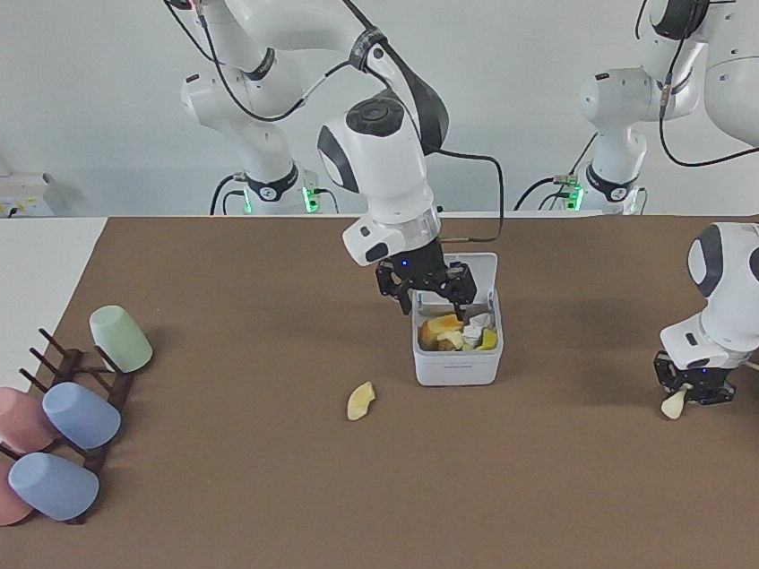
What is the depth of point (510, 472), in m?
0.900
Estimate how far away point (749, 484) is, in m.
0.896
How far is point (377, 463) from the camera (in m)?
0.904
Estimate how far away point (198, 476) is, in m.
0.885
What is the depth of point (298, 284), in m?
1.124
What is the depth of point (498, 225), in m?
1.240
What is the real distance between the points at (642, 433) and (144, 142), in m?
1.735
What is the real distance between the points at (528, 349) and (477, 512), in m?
0.323
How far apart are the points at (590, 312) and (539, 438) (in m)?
0.301
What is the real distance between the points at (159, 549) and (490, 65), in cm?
147.0
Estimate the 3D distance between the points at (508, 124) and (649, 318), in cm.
97.2
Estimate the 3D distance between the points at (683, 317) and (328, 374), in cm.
69.5
